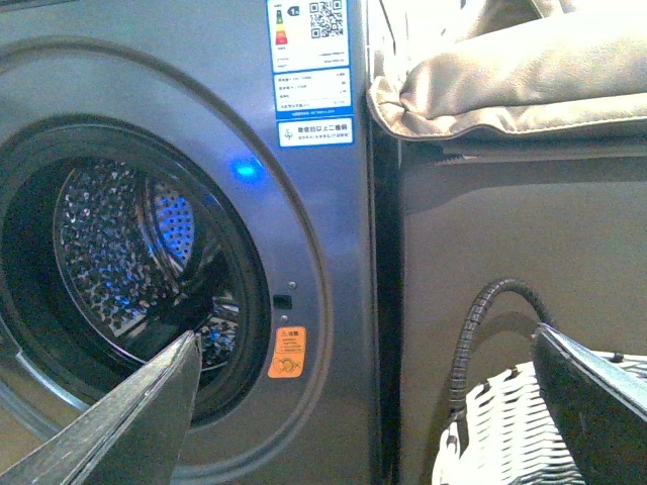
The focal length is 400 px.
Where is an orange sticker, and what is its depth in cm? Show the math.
Location: (287, 352)
Endpoints: (274, 350), (305, 354)
Size in the image = sqrt((305 - 274)^2 + (354 - 350)^2) = 31 px
Real size: about 3.2 cm
Depth = focal length * real size / size in the image = 400 * 3.2 / 31 = 41.3 cm
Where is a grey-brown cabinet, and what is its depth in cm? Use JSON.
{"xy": [484, 231], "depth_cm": 33.8}
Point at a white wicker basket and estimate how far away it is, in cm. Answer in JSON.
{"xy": [505, 424], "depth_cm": 32.6}
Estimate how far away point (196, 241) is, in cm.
86.2
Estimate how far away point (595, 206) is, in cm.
31.2
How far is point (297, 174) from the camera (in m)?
0.34
